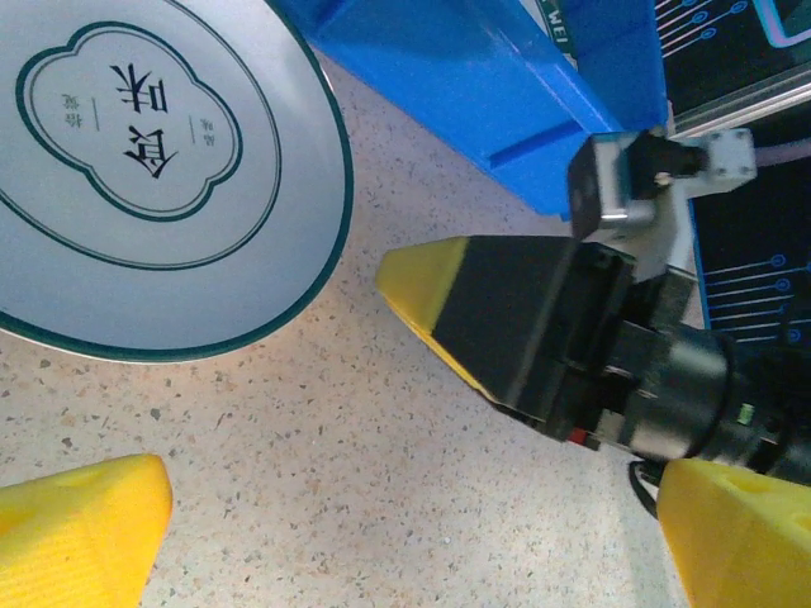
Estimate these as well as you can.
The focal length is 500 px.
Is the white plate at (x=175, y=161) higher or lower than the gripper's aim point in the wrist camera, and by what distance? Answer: 0.034 m up.
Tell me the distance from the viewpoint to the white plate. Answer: Approx. 0.199 m.
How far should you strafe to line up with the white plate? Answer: 0.097 m left.
